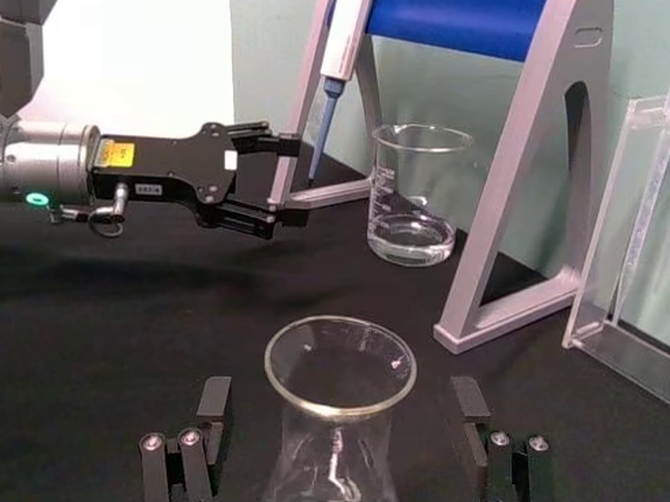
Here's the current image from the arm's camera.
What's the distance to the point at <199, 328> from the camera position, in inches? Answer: 16.2 inches
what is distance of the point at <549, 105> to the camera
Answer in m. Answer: 0.348 meters
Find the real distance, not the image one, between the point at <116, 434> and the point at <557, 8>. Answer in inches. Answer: 14.6 inches
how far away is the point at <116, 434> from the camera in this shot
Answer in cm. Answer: 31.7 centimeters
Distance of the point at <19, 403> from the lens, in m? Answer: 0.333 meters
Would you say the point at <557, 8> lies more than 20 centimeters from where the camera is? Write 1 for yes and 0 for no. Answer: 1
